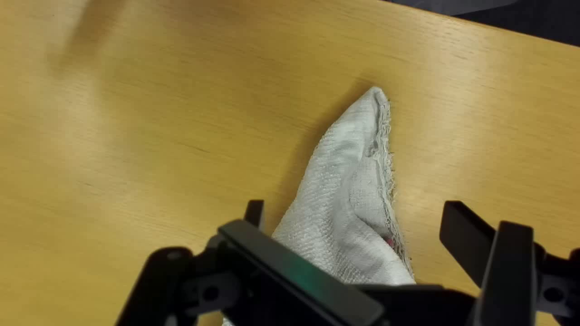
Input: distance camera the white towel seen at <317, 194>
Output: 350 mm
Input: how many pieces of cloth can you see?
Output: Just one.
Input: Range to the point at <248, 186>?
Output: 409 mm
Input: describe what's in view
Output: A crumpled whitish cloth with a frayed edge sits on a yellowish wood surface, with black gripper parts along the bottom of the frame.
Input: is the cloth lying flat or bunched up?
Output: It's bunched up and folded over itself.
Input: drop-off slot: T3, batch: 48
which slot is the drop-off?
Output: The drop-off slot is T3.
Input: Are the camera and the point at <188, 228> separated by more than 1100 mm? Write 1 for yes and 0 for no.
Output: 0
